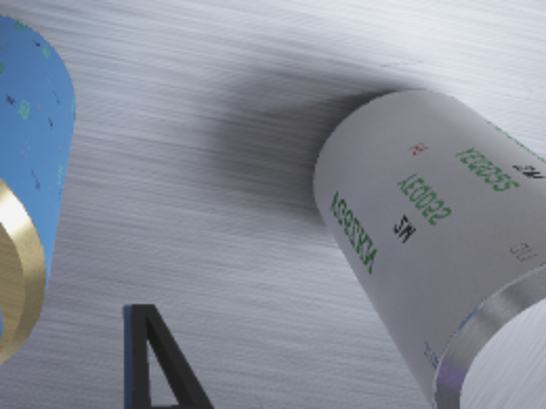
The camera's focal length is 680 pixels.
1. Between the surface at (1, 386) and the surface at (271, 179), how far is it (centimetres)? Number only.
16
2. Which one is more in the foreground, the surface at (1, 386) or the surface at (200, 89)?
surface at (200, 89)
3. Now find how far the surface at (190, 204) is from the surface at (200, 89). Use centimetres. Number only.
5
4. Has the surface at (190, 204) got more than 11 cm of space between it and the camera? Write 1 for yes and 0 for no.
1
5. Roughly how far is the surface at (288, 271) from the surface at (366, 359) in the actual scene (centimetres)? Number only.
6
6. Given 20 cm, is the surface at (366, 359) nearer the camera than that? Write 1 for yes and 0 for no.
0
7. Give me the range from the camera to the surface at (271, 179). Use centimetres. Number only.
27
8. Tell me how far into the scene the surface at (311, 87) sits, measured from the camera. Use centimetres. Number only.
26
